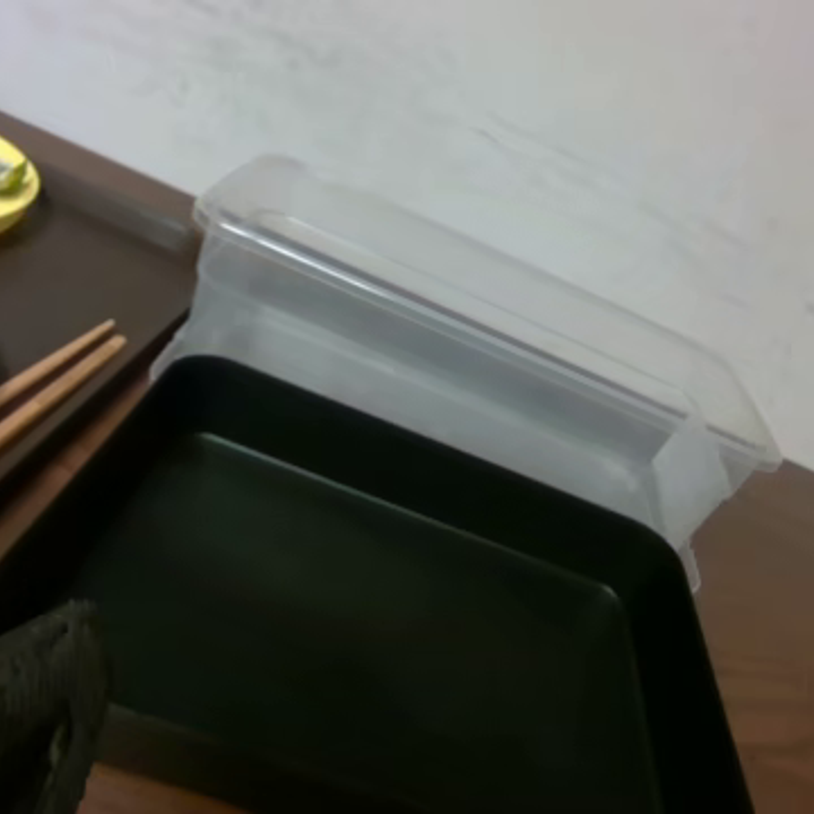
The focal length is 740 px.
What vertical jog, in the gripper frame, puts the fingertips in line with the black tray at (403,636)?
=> Down by 5.9 inches
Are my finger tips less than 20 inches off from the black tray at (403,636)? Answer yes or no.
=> Yes
